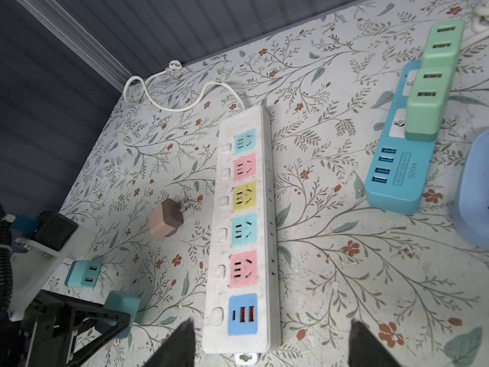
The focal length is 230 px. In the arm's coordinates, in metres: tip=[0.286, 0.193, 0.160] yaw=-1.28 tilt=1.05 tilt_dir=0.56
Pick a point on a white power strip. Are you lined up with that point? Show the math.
White power strip: pixel (241, 319)
Spot straight below the gripper: (339, 338)
Offset right in the picture ≈ -0.087 m
Offset up in the picture ≈ 0.017 m
Picture right, in the arm's axes = (cos(yaw), sin(yaw)) = (cos(-1.28), sin(-1.28)) = (0.287, -0.958)
Picture up, in the arm's axes = (-sin(yaw), cos(yaw)) = (0.958, 0.287)
Move = offset right * picture right + offset up * picture up = -0.087 * (0.287, -0.958) + 0.017 * (0.958, 0.287) = (-0.009, 0.088) m
New position = tip + move = (0.286, 0.193) + (-0.009, 0.088) = (0.277, 0.281) m
Distance to move = sqrt((-0.009)^2 + 0.088^2) = 0.088 m
Lined up (within 0.02 m)? 0.088 >= 0.02, so no
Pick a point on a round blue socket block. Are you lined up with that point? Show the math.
Round blue socket block: pixel (121, 302)
Spot straight below the gripper: (339, 338)
Offset right in the picture ≈ -0.255 m
Offset up in the picture ≈ 0.041 m
Picture right, in the arm's axes = (cos(yaw), sin(yaw)) = (cos(-1.28), sin(-1.28)) = (0.287, -0.958)
Picture up, in the arm's axes = (-sin(yaw), cos(yaw)) = (0.958, 0.287)
Move = offset right * picture right + offset up * picture up = -0.255 * (0.287, -0.958) + 0.041 * (0.958, 0.287) = (-0.034, 0.256) m
New position = tip + move = (0.286, 0.193) + (-0.034, 0.256) = (0.252, 0.449) m
Distance to move = sqrt((-0.034)^2 + 0.256^2) = 0.258 m
Lined up (within 0.02 m)? 0.258 >= 0.02, so no
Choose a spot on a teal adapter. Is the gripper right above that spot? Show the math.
Teal adapter: pixel (85, 270)
Spot straight below the gripper: (339, 338)
Offset right in the picture ≈ -0.399 m
Offset up in the picture ≈ 0.099 m
Picture right, in the arm's axes = (cos(yaw), sin(yaw)) = (cos(-1.28), sin(-1.28)) = (0.287, -0.958)
Picture up, in the arm's axes = (-sin(yaw), cos(yaw)) = (0.958, 0.287)
Move = offset right * picture right + offset up * picture up = -0.399 * (0.287, -0.958) + 0.099 * (0.958, 0.287) = (-0.020, 0.411) m
New position = tip + move = (0.286, 0.193) + (-0.020, 0.411) = (0.266, 0.604) m
Distance to move = sqrt((-0.020)^2 + 0.411^2) = 0.411 m
Lined up (within 0.02 m)? 0.411 >= 0.02, so no
